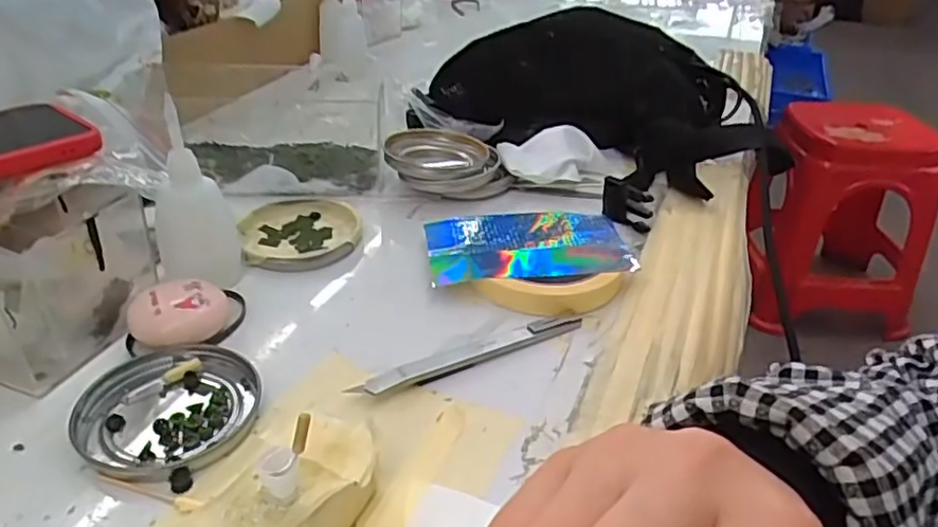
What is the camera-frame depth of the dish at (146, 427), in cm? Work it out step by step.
Edge pixels: (70, 443), (262, 381)
Real size across the view ≈ 9.4 cm
Size in pixels = √((262 − 70)² + (443 − 381)²) = 202 px
Focal length ≈ 680 px
Distance = focal length × real size / size in pixels = 680 × 9.4 / 202 = 31.6 cm
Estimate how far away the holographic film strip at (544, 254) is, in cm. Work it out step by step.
Edge pixels: (427, 254), (623, 240)
Real size across the view ≈ 12.5 cm
Size in pixels = √((623 − 427)² + (254 − 240)²) = 196 px
Distance = focal length × real size / size in pixels = 680 × 12.5 / 196 = 43.4 cm
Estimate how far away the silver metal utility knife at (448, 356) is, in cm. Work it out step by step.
Edge pixels: (359, 392), (577, 316)
Real size across the view ≈ 12.0 cm
Size in pixels = √((577 − 359)² + (392 − 316)²) = 231 px
Distance = focal length × real size / size in pixels = 680 × 12.0 / 231 = 35.3 cm
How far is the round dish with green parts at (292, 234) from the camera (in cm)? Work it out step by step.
Edge pixels: (241, 241), (362, 229)
Real size across the view ≈ 8.2 cm
Size in pixels = √((362 − 241)² + (241 − 229)²) = 122 px
Distance = focal length × real size / size in pixels = 680 × 8.2 / 122 = 45.7 cm
